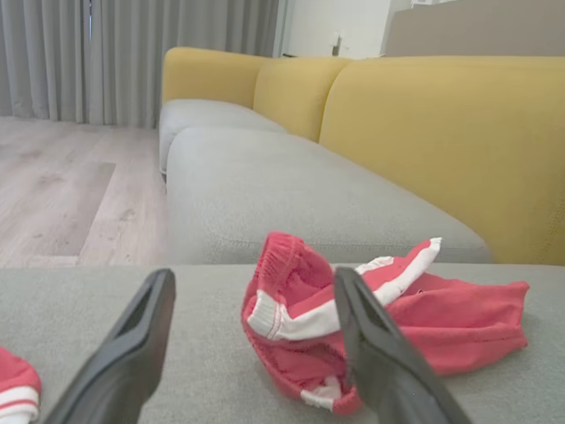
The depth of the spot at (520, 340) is 0.31 m.
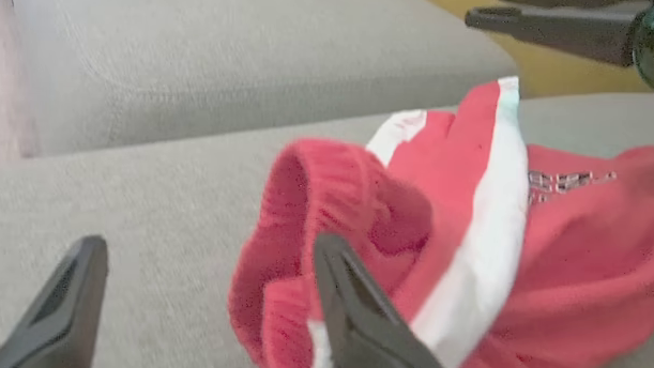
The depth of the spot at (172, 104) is 0.46 m.
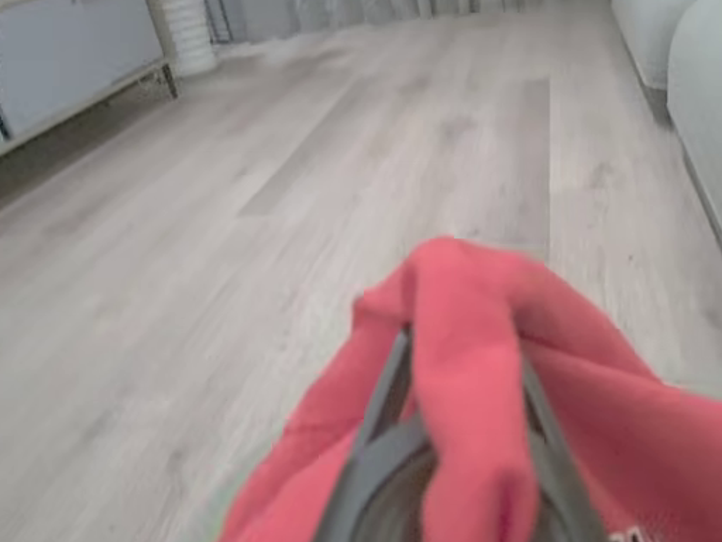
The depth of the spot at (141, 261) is 1.54 m.
